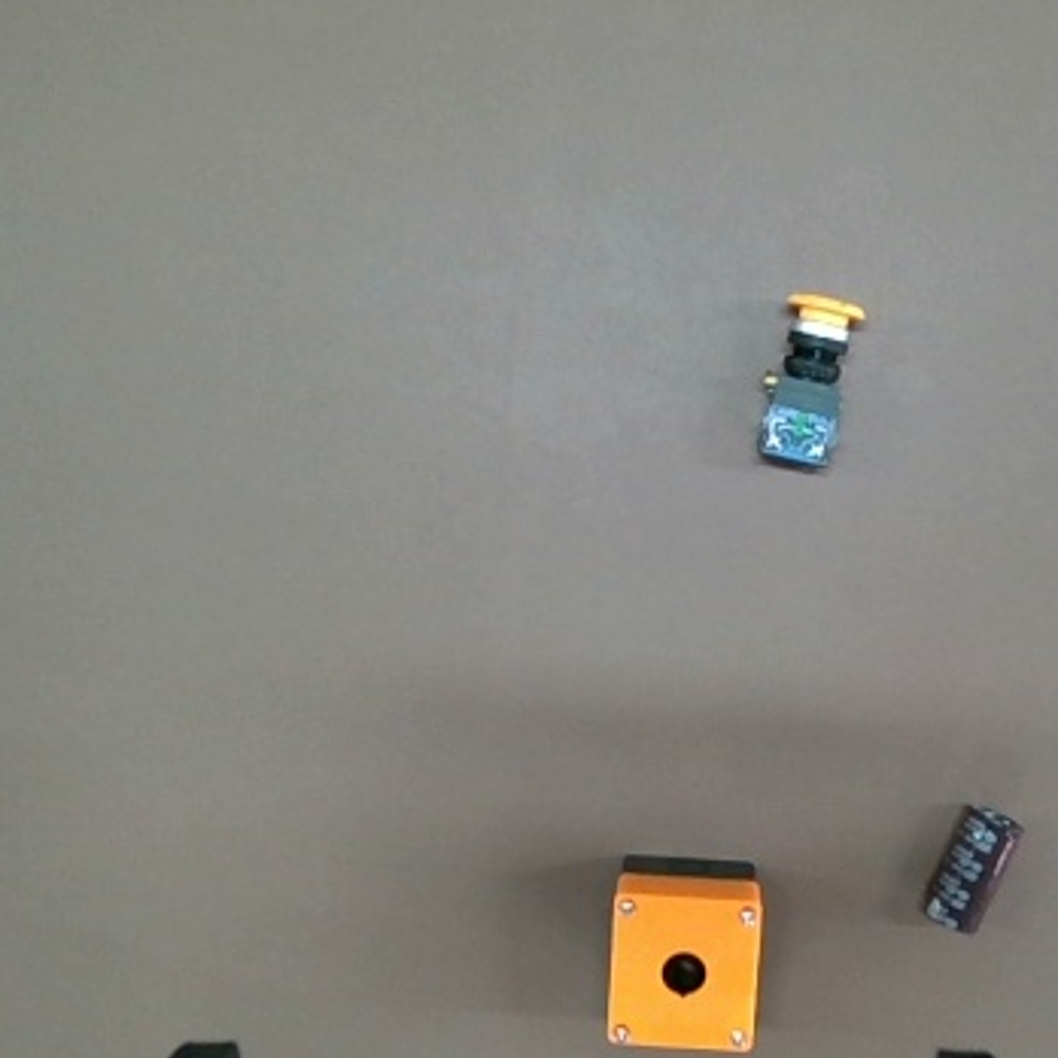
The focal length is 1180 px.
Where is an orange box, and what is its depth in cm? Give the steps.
Location: (685, 950)
Edge pixels: (613, 951), (759, 957)
Size in pixels = √((759 - 613)² + (957 - 951)²) = 146 px
True size ≈ 7.1 cm
Distance from the camera = focal length × true size / size in pixels = 1180 × 7.1 / 146 = 57.4 cm
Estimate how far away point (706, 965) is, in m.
0.57
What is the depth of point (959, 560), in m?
0.60
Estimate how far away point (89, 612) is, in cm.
61.4
